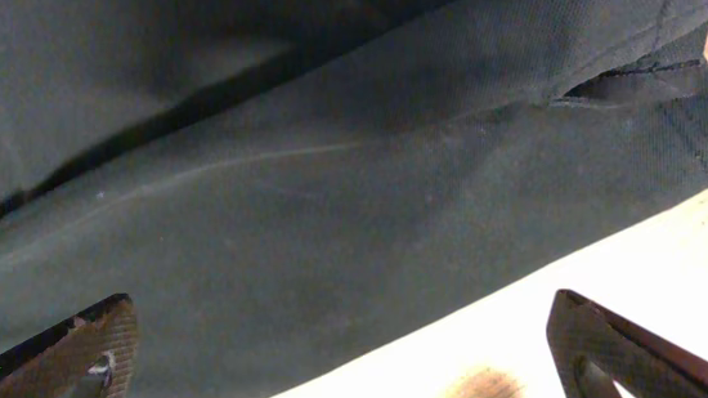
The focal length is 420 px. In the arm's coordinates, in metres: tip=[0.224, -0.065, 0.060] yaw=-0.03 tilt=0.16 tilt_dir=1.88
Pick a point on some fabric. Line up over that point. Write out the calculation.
Fabric: at (314, 220)
Where the gripper would land: (349, 210)
Offset right in the picture ≈ -0.014 m
Offset up in the picture ≈ -0.005 m
Picture right, in the arm's axes = (cos(yaw), sin(yaw)) = (cos(-0.03), sin(-0.03)) = (1.000, -0.030)
Picture up, in the arm's axes = (-sin(yaw), cos(yaw)) = (0.030, 1.000)
Move = offset right · picture right + offset up · picture up = -0.014 · (1.000, -0.030) + (-0.005) · (0.030, 1.000) = (-0.014, -0.005) m
New position = tip + move = (0.224, -0.065) + (-0.014, -0.005) = (0.210, -0.070) m
Distance to move = √((-0.014)² + (-0.005)²) = 0.015 m
Lined up already (within 0.02 m)? 0.015 < 0.02, so yes
